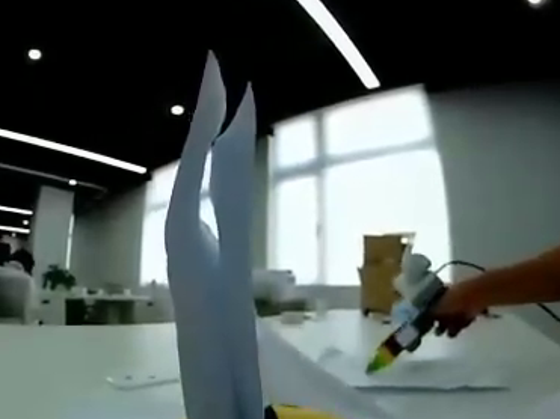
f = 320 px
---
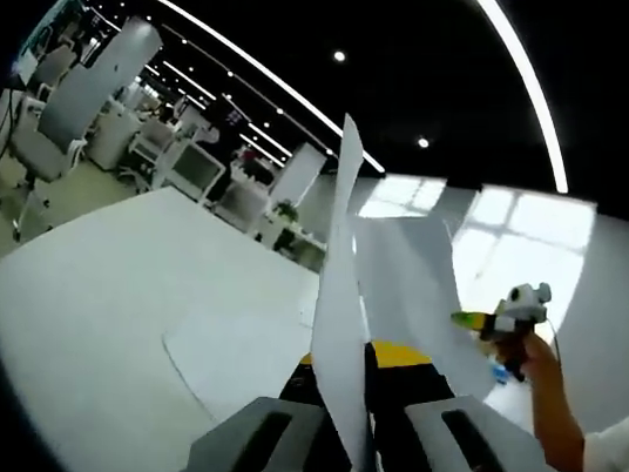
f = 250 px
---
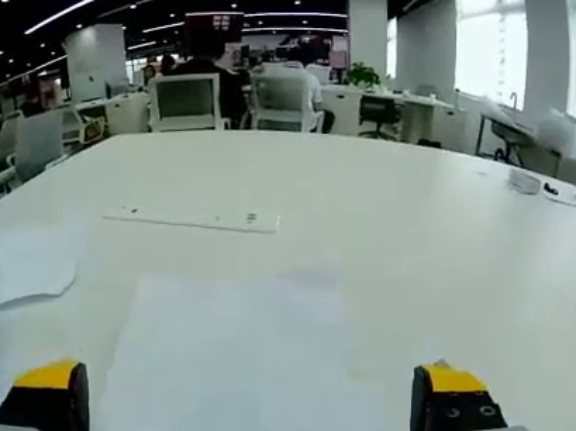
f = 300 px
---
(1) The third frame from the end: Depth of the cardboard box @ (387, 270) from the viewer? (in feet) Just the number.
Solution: 5.4
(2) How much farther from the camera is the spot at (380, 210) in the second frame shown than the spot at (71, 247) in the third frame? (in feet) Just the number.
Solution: 13.6
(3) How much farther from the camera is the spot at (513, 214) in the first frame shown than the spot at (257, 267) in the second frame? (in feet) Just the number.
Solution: 4.2
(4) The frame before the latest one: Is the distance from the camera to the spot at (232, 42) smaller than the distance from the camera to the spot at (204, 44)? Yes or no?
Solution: yes
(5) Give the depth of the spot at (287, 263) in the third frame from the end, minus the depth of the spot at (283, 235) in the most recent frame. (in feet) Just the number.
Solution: 8.7
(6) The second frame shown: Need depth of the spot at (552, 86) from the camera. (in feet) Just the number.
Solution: 3.5
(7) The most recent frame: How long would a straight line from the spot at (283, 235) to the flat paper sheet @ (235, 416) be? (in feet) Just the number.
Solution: 0.8
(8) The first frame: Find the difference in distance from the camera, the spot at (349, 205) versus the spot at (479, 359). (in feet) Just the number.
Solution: 7.7
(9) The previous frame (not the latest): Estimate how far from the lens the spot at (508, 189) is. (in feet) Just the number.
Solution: 8.1
